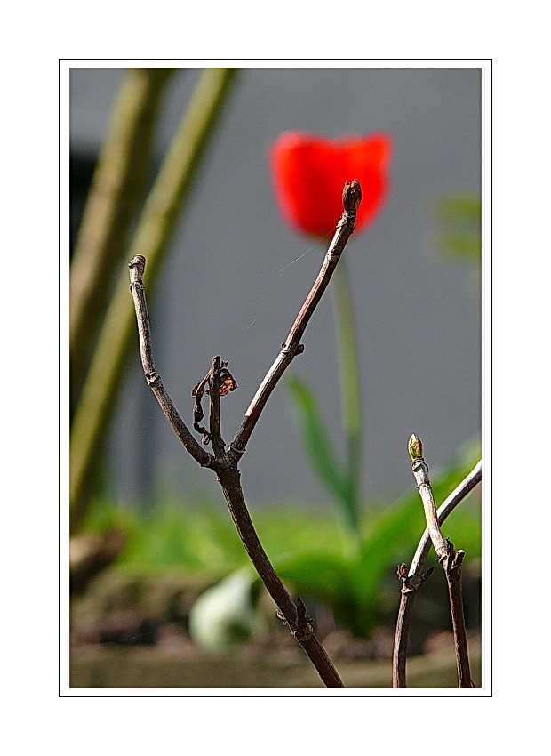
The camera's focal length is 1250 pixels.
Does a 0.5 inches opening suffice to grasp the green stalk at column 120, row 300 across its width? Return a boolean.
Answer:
False
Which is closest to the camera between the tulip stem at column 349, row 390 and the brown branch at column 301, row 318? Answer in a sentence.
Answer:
Between the tulip stem at column 349, row 390 and the brown branch at column 301, row 318, the one closer to the camera is the brown branch.
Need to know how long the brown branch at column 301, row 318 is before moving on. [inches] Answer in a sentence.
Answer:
At full length, the brown branch at column 301, row 318 measures close to 4.9 inches.
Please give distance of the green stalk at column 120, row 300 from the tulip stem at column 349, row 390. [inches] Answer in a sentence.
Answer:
The tulip stem at column 349, row 390 lies at a distance from the green stalk at column 120, row 300 of about 6.9 inches.
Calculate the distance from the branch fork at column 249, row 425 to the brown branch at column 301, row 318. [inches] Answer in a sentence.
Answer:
The segment joining the branch fork at column 249, row 425 and the brown branch at column 301, row 318 has a length of 2.0 inches.
